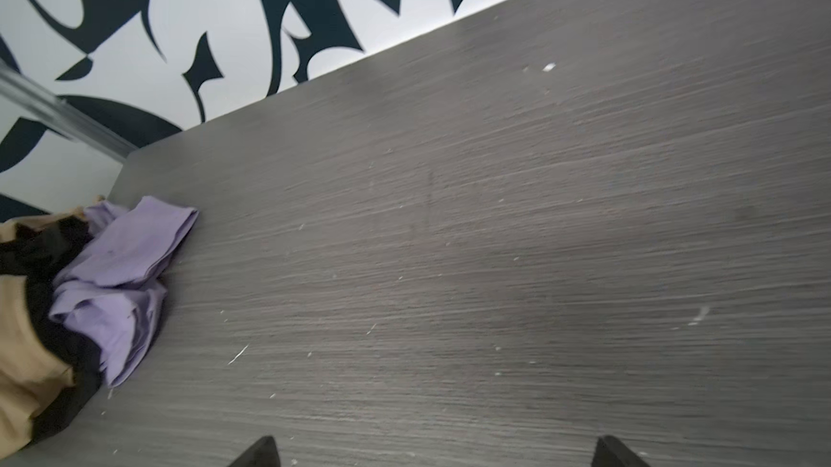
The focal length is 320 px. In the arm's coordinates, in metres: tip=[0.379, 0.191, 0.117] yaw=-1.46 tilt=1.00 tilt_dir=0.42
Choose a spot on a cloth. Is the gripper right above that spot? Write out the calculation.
Cloth: pixel (116, 316)
Where the gripper would land: (516, 445)
Gap right in the image ≈ -0.391 m
Gap up in the image ≈ 0.115 m
Image right, in the arm's axes = (cos(yaw), sin(yaw)) = (cos(-1.46), sin(-1.46)) = (0.111, -0.994)
Image up, in the arm's axes = (-sin(yaw), cos(yaw)) = (0.994, 0.111)
Move = gap right × image right + gap up × image up = -0.391 × (0.111, -0.994) + 0.115 × (0.994, 0.111) = (0.071, 0.401) m
New position = tip + move = (0.379, 0.191) + (0.071, 0.401) = (0.450, 0.592) m
Length of the move = √(0.071² + 0.401²) = 0.407 m
Lined up (within 0.02 m)? 0.407 ≥ 0.02, so no
